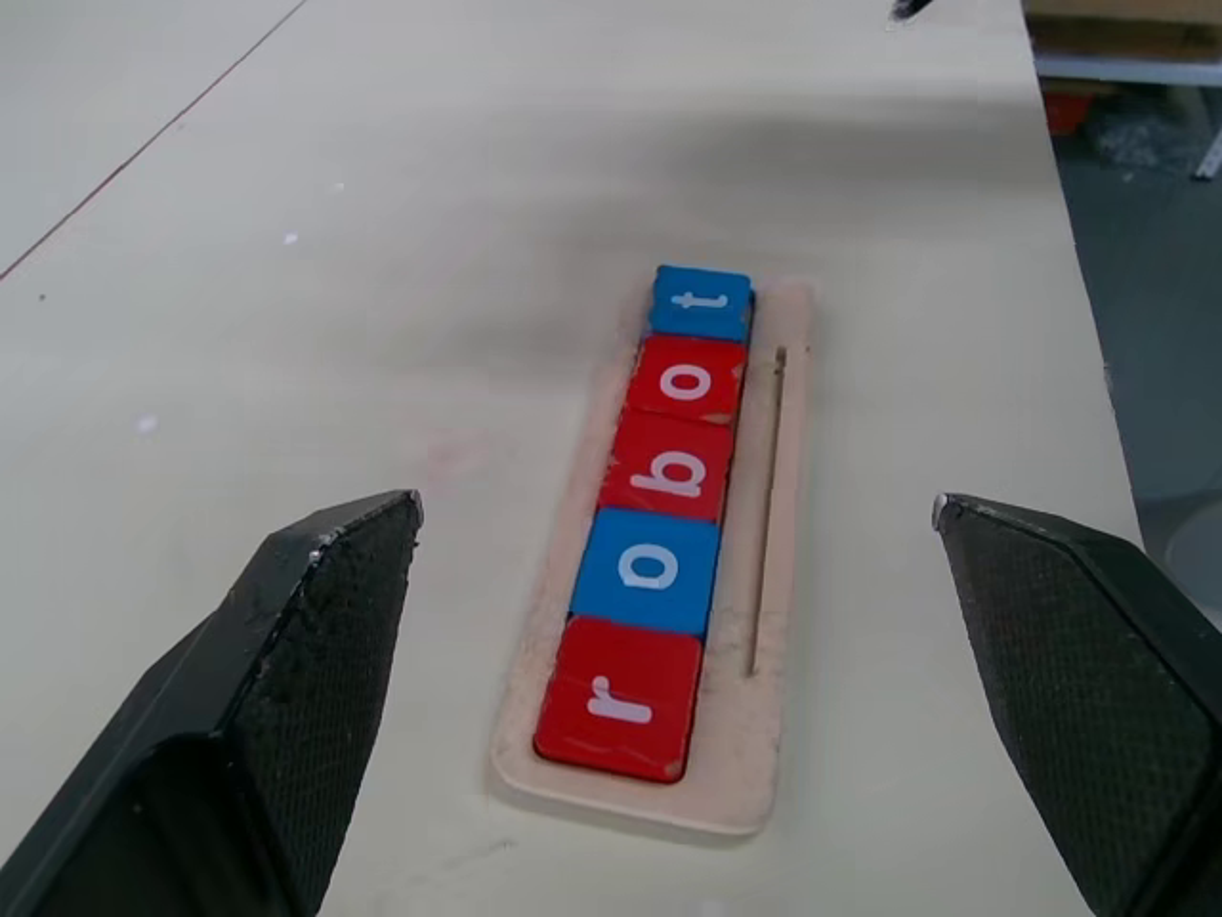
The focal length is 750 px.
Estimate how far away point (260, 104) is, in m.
0.329
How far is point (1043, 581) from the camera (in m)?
0.078
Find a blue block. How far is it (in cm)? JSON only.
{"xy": [646, 572], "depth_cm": 17.6}
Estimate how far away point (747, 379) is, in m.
0.219
